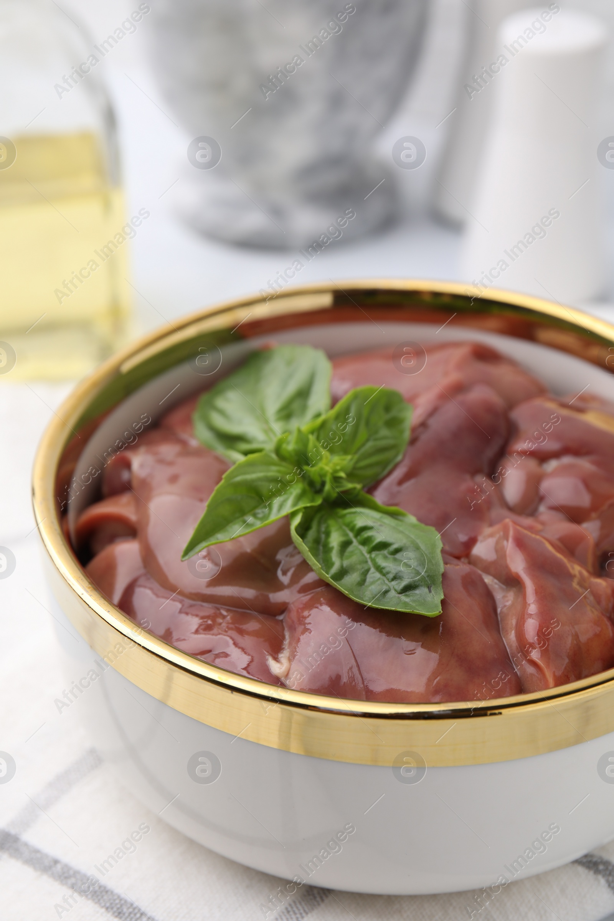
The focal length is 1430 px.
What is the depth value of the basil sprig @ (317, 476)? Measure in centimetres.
31.4 centimetres.
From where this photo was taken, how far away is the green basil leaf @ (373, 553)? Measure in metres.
0.294 metres.
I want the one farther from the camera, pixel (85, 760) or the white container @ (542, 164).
The white container @ (542, 164).
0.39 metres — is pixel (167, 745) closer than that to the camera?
Yes.
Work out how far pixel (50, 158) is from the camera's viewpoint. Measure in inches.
18.5 inches.
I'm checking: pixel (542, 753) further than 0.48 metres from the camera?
No.
